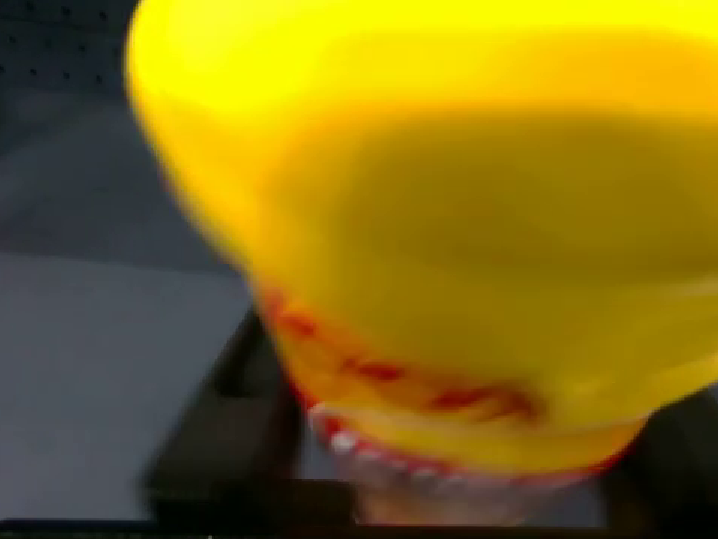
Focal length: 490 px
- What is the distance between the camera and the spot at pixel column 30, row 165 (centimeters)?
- roughly 33.2cm
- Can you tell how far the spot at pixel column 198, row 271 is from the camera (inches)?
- roughly 10.8in
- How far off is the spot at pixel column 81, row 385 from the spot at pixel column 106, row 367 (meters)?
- roughly 0.012m
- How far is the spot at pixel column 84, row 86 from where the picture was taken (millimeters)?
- roughly 368mm
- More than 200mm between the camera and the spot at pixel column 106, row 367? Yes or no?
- yes
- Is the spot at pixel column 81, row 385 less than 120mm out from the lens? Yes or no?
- no
